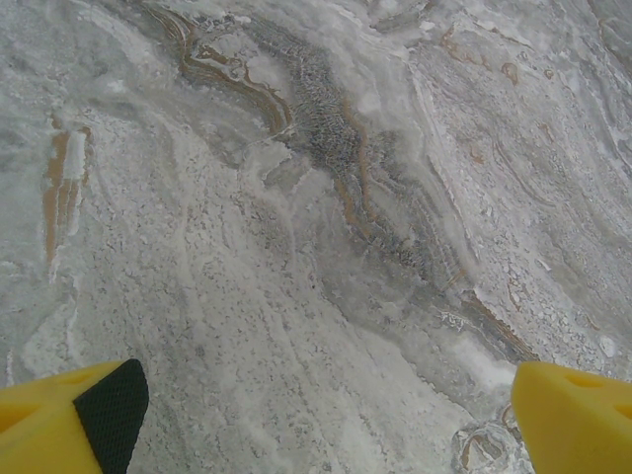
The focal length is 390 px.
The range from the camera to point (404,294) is 171 millimeters.
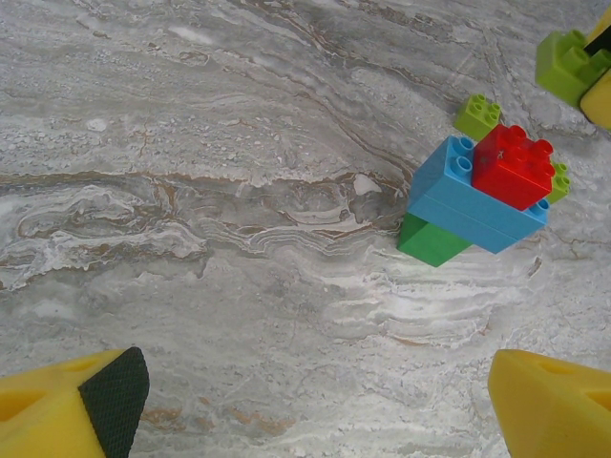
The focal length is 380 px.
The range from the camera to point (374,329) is 222 millimeters.
